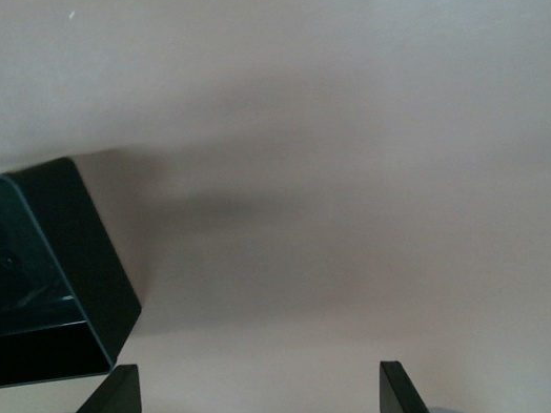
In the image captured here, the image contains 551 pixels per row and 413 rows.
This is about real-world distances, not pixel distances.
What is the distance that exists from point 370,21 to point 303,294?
0.31 metres

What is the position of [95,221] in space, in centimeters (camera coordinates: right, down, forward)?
(-21.2, 1.8, 48.4)

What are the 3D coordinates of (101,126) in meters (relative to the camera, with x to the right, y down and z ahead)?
(-0.189, -0.087, 0.451)

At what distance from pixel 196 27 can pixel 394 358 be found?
0.45 meters

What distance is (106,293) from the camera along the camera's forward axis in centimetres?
47.8

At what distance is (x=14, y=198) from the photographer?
47.7cm

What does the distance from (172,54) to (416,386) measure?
1.635 feet

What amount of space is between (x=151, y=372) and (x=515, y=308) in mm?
491

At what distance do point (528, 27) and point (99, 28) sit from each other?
401mm

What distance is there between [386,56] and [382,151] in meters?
0.09

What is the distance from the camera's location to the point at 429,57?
0.38m

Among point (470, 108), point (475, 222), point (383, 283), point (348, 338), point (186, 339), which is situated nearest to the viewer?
point (470, 108)

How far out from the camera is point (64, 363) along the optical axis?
0.48 metres

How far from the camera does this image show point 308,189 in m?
0.44

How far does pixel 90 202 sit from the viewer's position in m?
0.48

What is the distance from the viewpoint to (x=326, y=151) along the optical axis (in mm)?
424

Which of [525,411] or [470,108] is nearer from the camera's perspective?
[470,108]

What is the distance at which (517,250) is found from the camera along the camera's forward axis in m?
0.43

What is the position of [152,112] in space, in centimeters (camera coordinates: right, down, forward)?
(-12.9, -9.8, 43.6)

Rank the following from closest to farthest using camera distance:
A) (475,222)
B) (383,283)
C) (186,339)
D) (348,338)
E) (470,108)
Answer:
(470,108) → (475,222) → (383,283) → (348,338) → (186,339)

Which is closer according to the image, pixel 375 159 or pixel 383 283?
pixel 375 159

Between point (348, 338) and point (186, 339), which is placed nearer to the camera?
point (348, 338)

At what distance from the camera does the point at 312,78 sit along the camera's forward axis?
39.9cm
